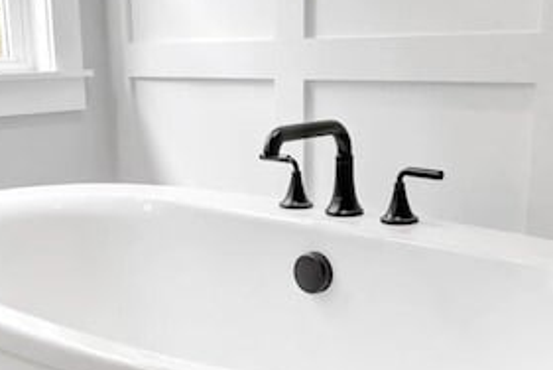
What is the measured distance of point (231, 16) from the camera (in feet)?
7.11

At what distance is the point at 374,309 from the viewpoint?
154 centimetres

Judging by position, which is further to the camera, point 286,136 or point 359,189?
point 359,189

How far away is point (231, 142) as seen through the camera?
2.22m

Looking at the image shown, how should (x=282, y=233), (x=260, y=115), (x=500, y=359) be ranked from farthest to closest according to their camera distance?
1. (x=260, y=115)
2. (x=282, y=233)
3. (x=500, y=359)

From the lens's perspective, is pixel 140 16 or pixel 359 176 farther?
pixel 140 16

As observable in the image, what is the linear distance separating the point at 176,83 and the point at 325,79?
57 cm

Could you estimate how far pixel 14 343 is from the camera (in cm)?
101

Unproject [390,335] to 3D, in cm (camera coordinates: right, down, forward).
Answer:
(22, 29, 152)

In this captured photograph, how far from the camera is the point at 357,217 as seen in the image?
1.63 m

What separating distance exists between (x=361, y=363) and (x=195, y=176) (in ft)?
3.06

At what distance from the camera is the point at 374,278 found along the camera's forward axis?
1.53 metres

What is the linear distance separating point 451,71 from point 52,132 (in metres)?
1.21

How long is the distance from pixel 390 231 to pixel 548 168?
34 cm

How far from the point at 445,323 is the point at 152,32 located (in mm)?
1341

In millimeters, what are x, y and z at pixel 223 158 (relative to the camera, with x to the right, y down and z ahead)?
(-147, -71, 2242)

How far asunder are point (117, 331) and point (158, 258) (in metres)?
0.21

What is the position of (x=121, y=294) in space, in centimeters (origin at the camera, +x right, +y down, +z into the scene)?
(-38, 27, 194)

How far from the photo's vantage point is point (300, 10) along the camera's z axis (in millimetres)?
1962

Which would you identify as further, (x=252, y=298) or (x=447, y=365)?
(x=252, y=298)

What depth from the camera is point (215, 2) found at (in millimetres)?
2200

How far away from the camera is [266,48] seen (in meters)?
2.05

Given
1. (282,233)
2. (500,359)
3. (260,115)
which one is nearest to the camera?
(500,359)
